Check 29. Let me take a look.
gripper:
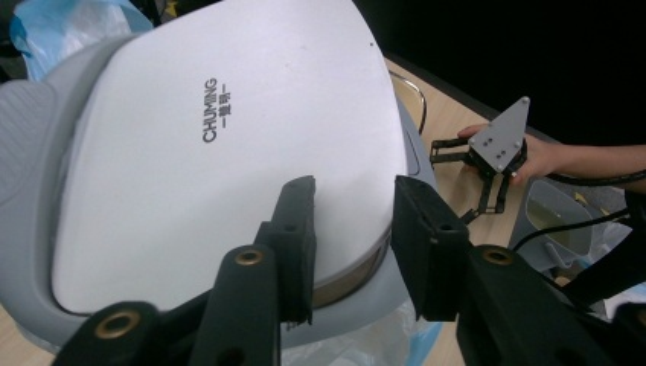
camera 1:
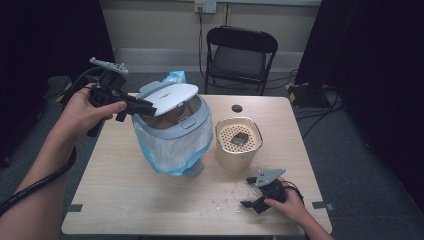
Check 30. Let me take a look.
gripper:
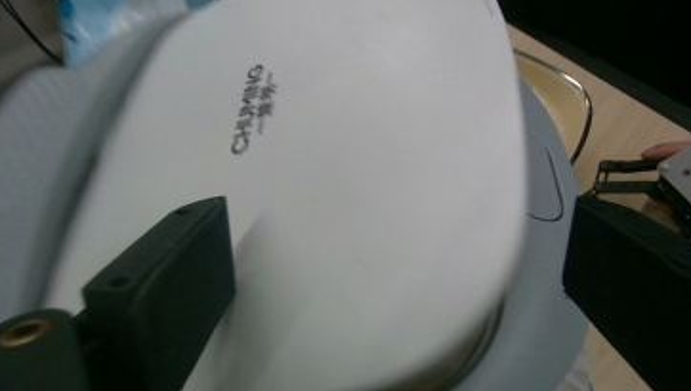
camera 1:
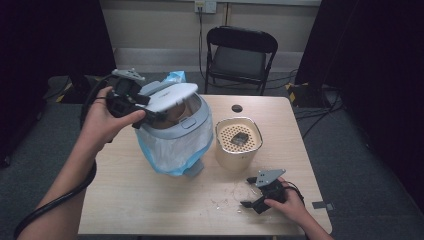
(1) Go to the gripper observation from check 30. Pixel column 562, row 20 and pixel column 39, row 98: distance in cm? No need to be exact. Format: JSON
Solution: {"value_cm": 162}
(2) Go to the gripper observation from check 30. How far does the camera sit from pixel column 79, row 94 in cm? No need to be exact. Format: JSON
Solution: {"value_cm": 16}
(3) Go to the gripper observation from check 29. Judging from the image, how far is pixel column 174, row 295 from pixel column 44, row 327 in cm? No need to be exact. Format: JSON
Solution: {"value_cm": 4}
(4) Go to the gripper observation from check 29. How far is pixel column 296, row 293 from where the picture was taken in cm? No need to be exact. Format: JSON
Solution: {"value_cm": 7}
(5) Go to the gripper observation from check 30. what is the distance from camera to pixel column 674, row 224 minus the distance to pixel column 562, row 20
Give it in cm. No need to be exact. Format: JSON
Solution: {"value_cm": -103}
